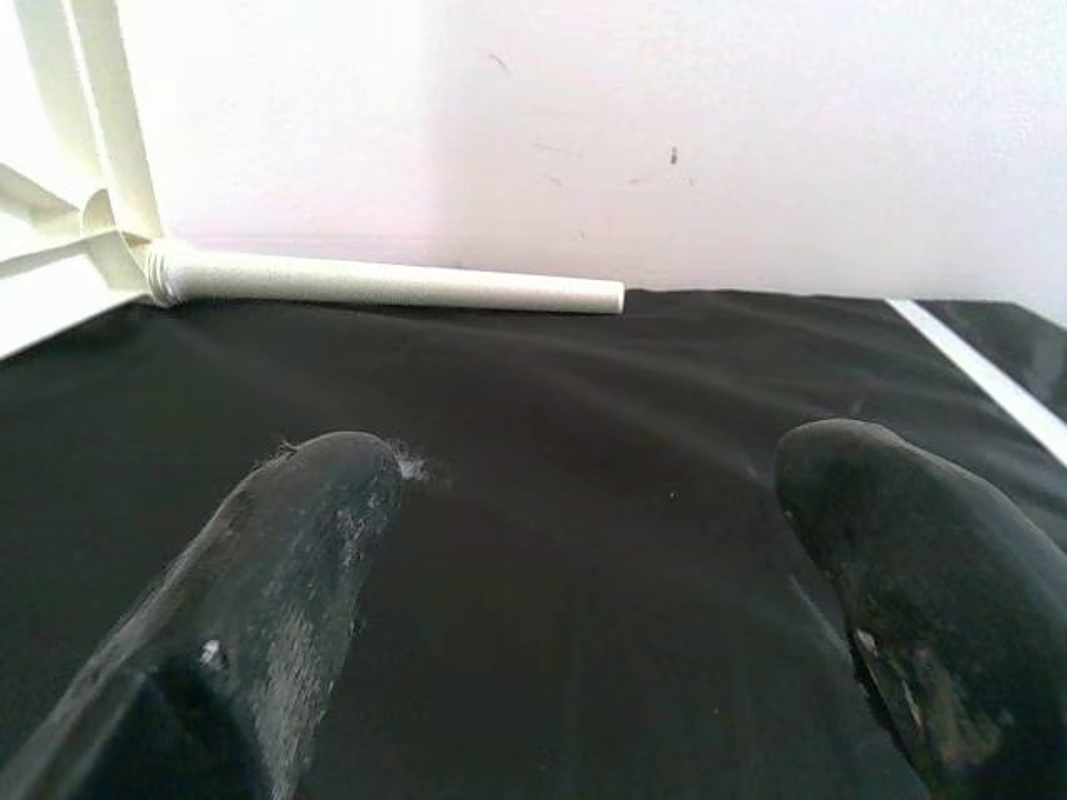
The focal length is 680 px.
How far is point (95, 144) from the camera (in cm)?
48.3
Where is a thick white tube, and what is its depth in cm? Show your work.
Location: (184, 274)
Edges: (147, 272), (617, 282)
Span in pixels = sqrt((617 - 147)^2 + (282 - 272)^2) = 470 px
Physical span: about 37.6 cm
Depth = focal length * physical span / span in pixels = 680 * 37.6 / 470 = 54.4 cm
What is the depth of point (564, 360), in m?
0.459
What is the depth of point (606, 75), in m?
0.553
